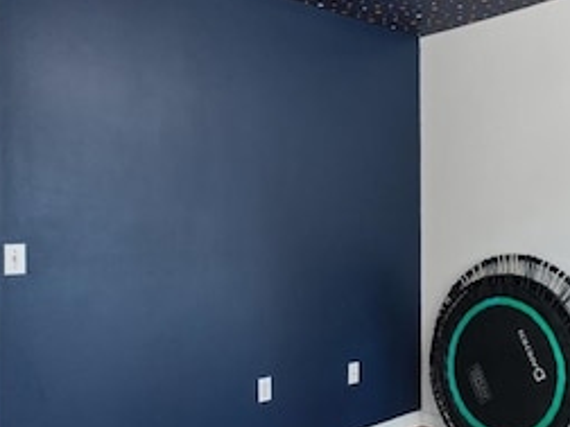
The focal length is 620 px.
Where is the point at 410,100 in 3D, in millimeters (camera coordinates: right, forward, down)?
(808, 3817, -712)

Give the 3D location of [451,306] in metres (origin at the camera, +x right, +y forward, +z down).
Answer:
(0.97, 3.47, 0.53)

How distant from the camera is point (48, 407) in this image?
8.56 ft

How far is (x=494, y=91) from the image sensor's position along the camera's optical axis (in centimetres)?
340

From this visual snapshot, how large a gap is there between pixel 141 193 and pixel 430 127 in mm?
1876

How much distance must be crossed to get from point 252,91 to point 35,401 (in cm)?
166

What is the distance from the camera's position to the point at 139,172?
282cm

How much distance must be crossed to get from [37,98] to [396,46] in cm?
210

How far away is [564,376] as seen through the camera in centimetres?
285

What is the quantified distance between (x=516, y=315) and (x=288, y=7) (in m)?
2.00

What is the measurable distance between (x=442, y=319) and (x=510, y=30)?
169cm

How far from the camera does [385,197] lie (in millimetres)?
3697

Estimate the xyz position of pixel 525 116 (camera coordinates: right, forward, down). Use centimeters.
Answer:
(133, 323, -53)

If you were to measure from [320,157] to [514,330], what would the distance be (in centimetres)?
139

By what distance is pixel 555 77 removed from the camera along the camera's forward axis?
3.09 metres

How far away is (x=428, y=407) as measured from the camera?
12.5 ft

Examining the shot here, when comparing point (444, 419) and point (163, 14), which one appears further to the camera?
point (444, 419)

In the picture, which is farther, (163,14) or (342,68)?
(342,68)

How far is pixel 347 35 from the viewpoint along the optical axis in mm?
3508

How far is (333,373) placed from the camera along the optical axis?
342 cm
